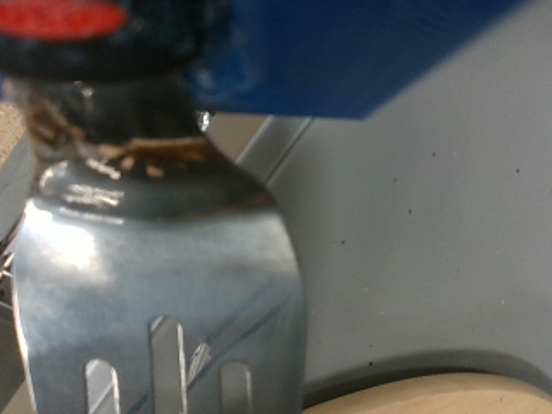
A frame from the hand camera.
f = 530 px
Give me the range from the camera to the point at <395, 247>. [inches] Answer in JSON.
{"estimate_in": 5.7}

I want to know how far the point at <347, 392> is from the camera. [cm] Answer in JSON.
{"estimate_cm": 15.6}

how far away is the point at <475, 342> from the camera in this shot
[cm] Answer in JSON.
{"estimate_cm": 16.3}

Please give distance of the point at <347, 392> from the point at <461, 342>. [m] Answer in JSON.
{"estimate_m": 0.038}

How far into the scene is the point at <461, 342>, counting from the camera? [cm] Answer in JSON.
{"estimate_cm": 16.1}

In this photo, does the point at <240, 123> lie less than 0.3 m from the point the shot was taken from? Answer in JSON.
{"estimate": true}

